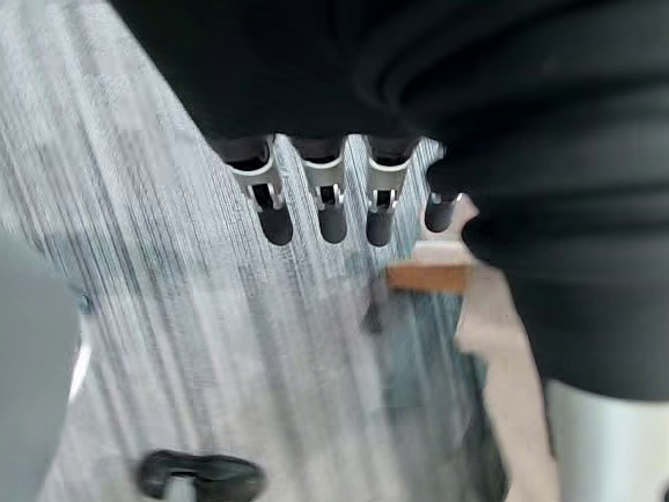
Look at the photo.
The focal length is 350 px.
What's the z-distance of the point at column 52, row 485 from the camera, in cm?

50.2 centimetres

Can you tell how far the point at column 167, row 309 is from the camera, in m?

0.545 metres

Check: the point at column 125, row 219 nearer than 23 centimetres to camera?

no

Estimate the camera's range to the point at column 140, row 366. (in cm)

53.0 centimetres

